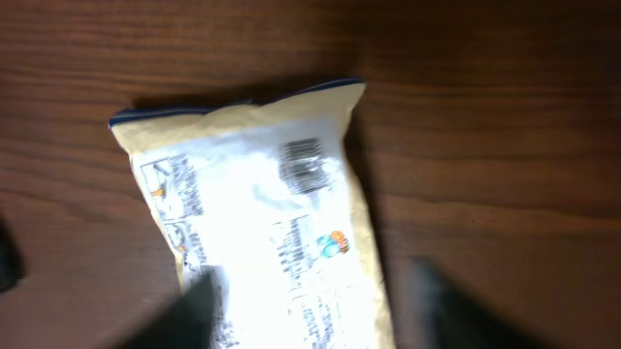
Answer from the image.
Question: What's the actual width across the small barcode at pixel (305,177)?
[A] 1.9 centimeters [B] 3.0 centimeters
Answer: [A] 1.9 centimeters

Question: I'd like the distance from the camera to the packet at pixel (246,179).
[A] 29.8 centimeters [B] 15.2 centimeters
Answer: [B] 15.2 centimeters

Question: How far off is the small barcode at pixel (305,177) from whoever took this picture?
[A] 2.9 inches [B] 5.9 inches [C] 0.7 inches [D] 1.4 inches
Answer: [B] 5.9 inches

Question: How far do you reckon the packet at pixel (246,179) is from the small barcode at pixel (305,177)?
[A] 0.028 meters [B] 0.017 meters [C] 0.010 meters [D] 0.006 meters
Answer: [A] 0.028 meters

